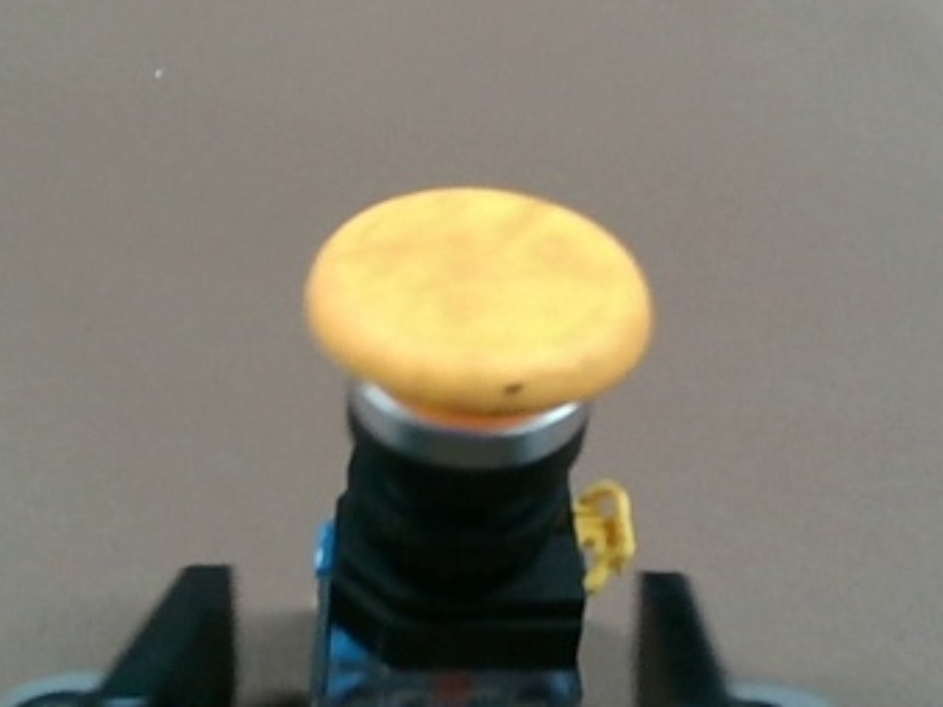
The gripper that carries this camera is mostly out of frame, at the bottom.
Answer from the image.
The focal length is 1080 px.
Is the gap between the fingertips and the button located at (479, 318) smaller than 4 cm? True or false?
false

